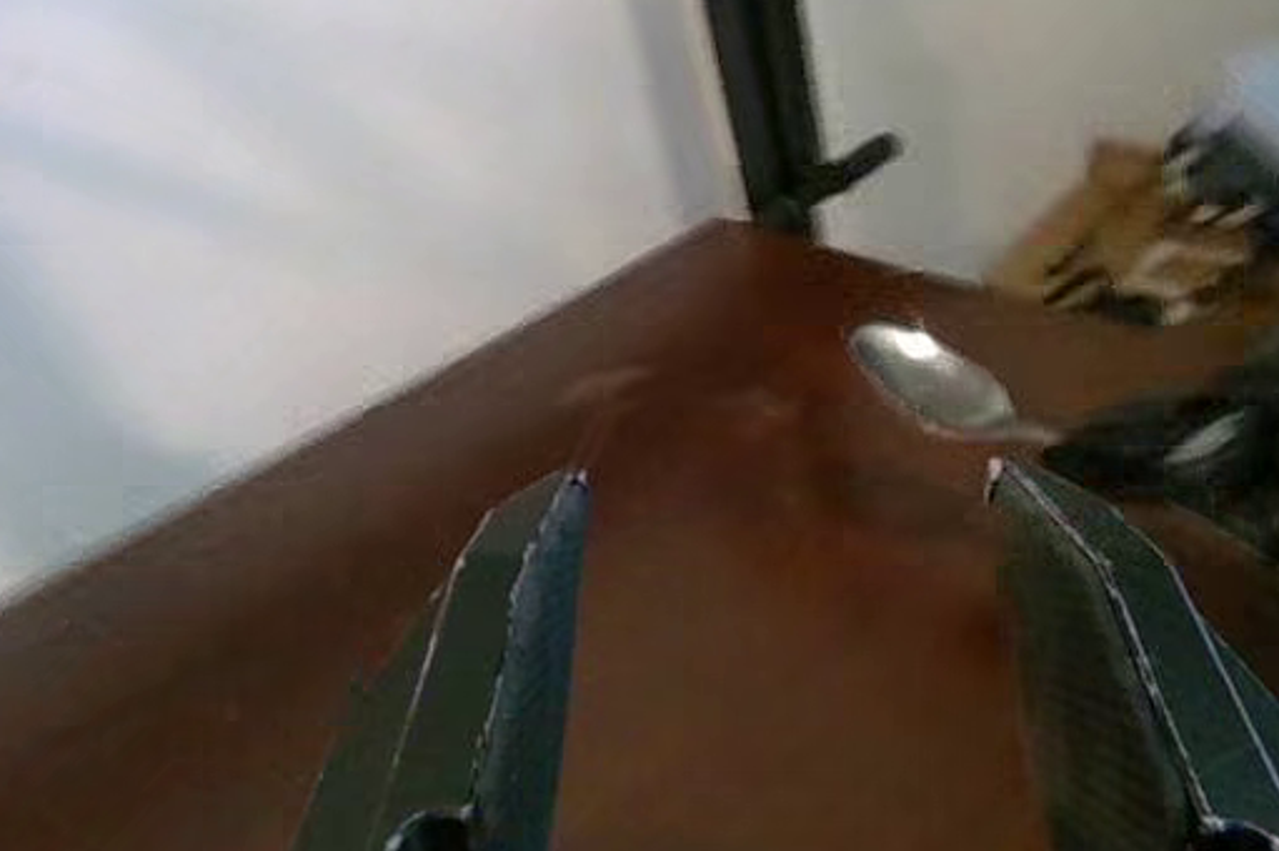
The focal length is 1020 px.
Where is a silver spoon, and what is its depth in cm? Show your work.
Pixel: (947, 391)
Edges: (926, 428), (970, 361)
Span in the image = sqrt((970 - 926)^2 + (428 - 361)^2) = 80 px
True span: about 2.7 cm
Depth = focal length * true span / span in the image = 1020 * 2.7 / 80 = 34.4 cm
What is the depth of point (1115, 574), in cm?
8.3
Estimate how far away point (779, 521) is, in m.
0.39
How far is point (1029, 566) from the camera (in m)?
0.09
